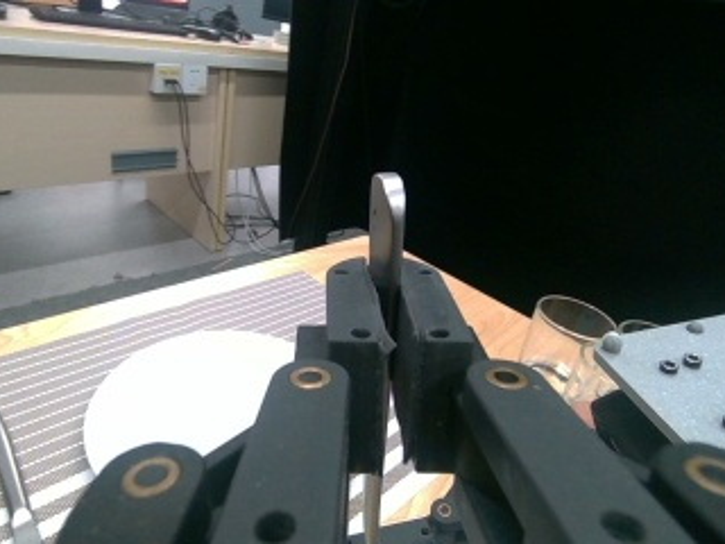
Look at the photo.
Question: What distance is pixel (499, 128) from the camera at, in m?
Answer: 1.340

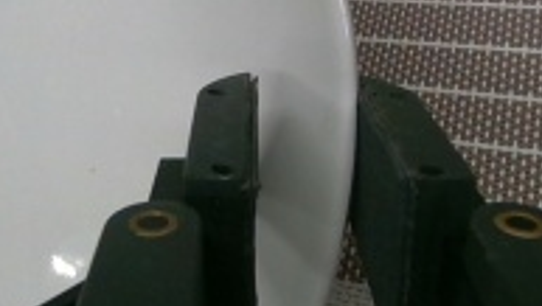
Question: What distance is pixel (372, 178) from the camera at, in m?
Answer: 0.085

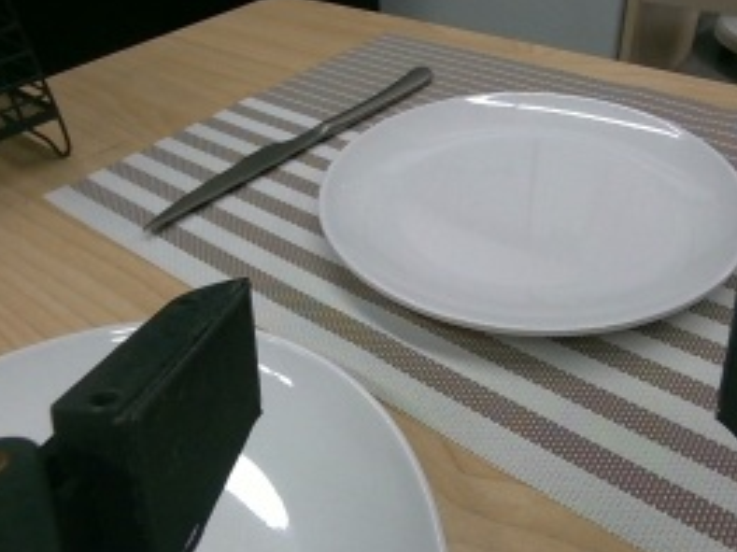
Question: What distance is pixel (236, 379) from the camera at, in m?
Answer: 0.089

